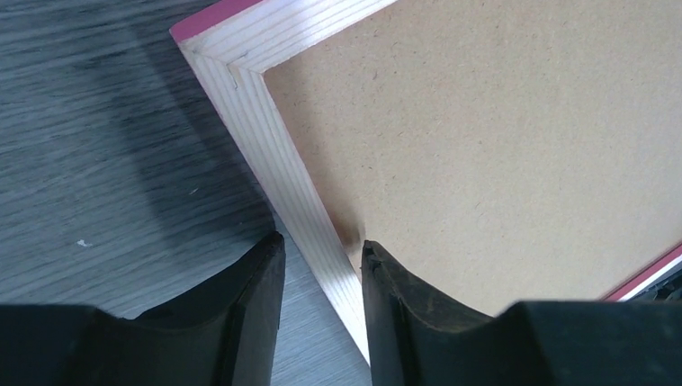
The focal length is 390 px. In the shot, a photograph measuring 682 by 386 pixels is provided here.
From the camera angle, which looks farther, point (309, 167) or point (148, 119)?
point (309, 167)

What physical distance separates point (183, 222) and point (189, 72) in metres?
0.050

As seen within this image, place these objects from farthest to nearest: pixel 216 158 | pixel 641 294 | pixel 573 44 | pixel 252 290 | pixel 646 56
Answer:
pixel 641 294, pixel 646 56, pixel 573 44, pixel 216 158, pixel 252 290

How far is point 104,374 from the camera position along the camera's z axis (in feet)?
0.127

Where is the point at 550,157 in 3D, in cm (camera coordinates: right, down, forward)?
(10.4, -1.8, 19.7)

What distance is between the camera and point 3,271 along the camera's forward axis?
0.359 feet

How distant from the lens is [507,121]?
0.552 feet

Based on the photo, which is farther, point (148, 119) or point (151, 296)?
point (151, 296)

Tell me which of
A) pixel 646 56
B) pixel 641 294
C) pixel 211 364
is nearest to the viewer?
pixel 211 364

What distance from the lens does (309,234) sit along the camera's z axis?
0.145 meters

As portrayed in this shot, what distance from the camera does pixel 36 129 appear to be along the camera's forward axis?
96mm

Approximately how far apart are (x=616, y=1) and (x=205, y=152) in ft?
0.561

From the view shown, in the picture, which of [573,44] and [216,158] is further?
[573,44]

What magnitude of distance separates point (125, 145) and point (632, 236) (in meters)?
0.344

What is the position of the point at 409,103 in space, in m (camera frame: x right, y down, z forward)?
(0.024, -0.032, 0.139)

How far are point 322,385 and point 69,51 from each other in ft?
0.674

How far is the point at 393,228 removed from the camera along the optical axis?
17.3 centimetres

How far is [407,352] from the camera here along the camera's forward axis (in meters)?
0.063

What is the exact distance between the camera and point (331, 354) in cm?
21.2

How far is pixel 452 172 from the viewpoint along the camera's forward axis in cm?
17.0

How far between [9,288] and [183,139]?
7.0cm

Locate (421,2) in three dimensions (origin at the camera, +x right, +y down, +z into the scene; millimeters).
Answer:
(24, -58, 120)

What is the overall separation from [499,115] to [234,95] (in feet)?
0.368
